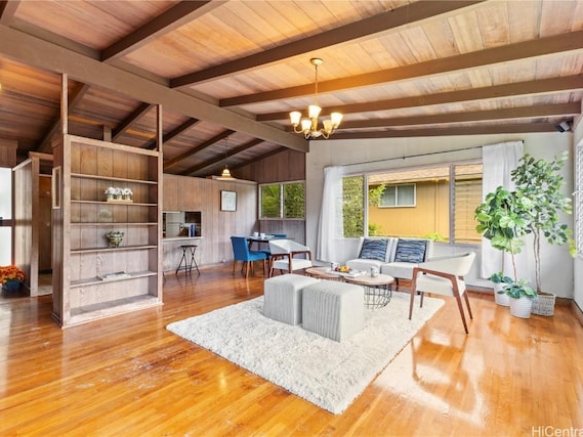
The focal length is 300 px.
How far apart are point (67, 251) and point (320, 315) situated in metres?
2.88

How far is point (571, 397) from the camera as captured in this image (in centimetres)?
207

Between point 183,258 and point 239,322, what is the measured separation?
3826 mm

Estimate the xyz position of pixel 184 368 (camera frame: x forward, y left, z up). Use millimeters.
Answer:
(2399, 859, -1211)

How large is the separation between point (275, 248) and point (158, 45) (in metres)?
3.60

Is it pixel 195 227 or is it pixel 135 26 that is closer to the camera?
pixel 135 26

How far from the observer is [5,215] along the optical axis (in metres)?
5.34

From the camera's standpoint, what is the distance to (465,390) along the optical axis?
213cm

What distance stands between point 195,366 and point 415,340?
82.0 inches

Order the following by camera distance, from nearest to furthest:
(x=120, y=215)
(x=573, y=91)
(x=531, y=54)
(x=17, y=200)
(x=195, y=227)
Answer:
(x=531, y=54) < (x=573, y=91) < (x=120, y=215) < (x=17, y=200) < (x=195, y=227)

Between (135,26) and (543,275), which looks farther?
(543,275)

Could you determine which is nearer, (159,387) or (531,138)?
(159,387)

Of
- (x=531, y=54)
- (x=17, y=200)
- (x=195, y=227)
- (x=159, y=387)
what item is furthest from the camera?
(x=195, y=227)

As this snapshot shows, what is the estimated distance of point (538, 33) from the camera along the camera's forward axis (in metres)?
2.53

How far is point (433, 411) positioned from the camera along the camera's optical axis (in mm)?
1900

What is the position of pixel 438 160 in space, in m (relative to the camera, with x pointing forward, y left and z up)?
(5.28, -2.56, 1.02)

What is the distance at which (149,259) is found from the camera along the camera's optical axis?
4.37 m

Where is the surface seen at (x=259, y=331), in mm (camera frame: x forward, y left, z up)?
(3105, 332, -1170)

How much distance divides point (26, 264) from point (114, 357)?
3632mm

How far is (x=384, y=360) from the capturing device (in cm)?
251

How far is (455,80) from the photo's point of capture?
3.50 m

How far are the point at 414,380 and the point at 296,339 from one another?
42.8 inches

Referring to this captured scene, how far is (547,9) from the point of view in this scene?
2.24 metres
